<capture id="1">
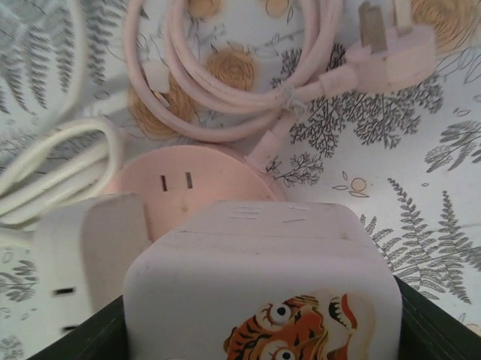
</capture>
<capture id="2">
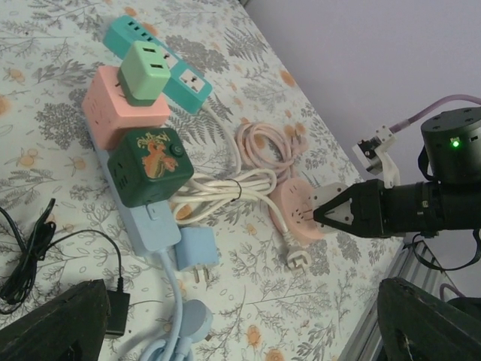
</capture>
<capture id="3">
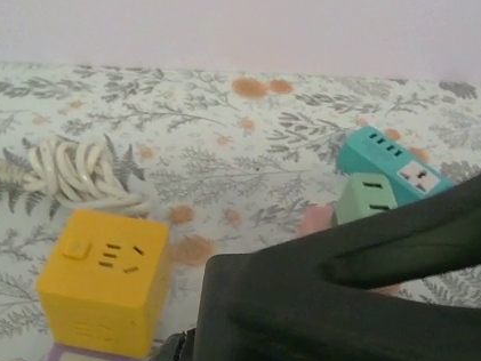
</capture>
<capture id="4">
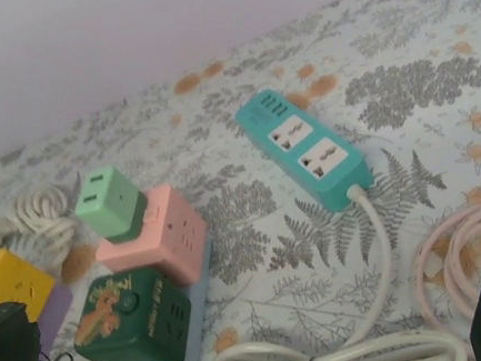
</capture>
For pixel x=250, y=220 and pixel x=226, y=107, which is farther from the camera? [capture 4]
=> pixel x=226, y=107
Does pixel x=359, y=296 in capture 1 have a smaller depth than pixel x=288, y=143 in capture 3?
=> Yes.
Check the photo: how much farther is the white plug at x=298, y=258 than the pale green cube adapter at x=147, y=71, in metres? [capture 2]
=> 0.167
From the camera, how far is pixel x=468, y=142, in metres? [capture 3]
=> 0.578
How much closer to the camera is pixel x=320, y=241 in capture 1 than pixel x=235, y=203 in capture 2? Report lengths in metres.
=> 0.368
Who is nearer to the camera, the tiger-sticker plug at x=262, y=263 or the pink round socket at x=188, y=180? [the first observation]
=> tiger-sticker plug
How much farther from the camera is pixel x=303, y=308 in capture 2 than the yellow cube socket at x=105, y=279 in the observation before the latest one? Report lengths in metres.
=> 0.164
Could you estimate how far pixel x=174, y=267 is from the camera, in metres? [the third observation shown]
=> 0.389
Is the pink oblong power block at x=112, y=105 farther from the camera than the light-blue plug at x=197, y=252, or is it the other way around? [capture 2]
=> light-blue plug
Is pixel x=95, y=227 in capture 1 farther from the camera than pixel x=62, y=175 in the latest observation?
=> No.
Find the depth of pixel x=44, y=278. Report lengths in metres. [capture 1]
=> 0.106
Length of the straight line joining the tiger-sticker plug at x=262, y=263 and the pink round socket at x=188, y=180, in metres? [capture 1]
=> 0.094
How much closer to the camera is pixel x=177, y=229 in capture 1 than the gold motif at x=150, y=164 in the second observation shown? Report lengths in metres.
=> 0.197
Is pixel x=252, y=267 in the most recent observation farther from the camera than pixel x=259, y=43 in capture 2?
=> No.
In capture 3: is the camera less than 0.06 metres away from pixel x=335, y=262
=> No.
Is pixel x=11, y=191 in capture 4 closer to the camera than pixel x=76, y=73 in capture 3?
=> No.
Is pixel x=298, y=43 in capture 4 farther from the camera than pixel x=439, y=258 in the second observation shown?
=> No.
